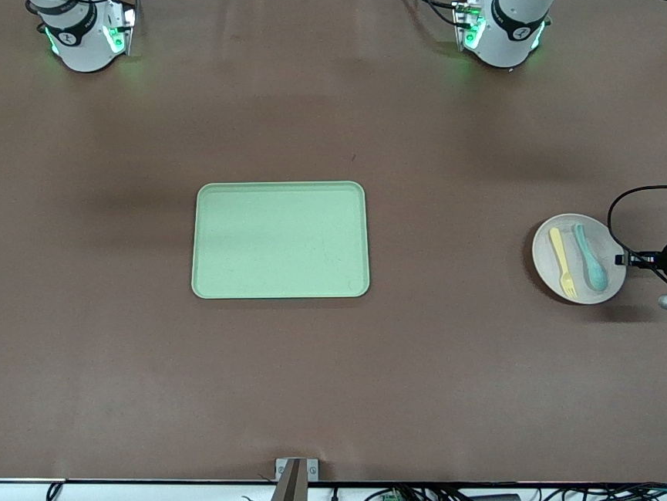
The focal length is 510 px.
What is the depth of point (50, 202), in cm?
118.1
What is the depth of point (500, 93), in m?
1.257
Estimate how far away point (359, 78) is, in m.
1.283
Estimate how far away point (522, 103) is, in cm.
124.5
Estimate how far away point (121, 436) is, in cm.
99.5
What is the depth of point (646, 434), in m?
0.977
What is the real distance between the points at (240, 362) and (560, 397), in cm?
64.2
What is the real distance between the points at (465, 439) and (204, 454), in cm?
50.4
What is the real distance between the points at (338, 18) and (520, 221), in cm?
69.2
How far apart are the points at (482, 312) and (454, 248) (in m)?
0.147
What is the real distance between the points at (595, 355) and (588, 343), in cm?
2.5
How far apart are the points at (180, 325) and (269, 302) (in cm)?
19.3
